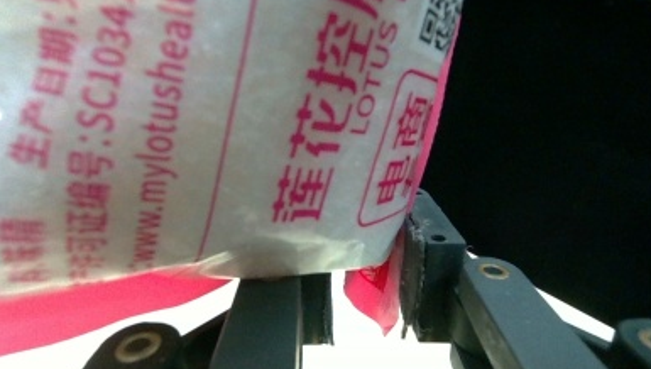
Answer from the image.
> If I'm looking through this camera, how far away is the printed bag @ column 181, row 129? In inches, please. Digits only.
2.0
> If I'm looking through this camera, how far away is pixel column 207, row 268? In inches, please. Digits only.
2.5
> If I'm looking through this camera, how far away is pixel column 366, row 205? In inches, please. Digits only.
2.7
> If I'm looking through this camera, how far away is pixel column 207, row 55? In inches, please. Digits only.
1.8
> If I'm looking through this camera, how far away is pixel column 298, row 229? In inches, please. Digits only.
2.5
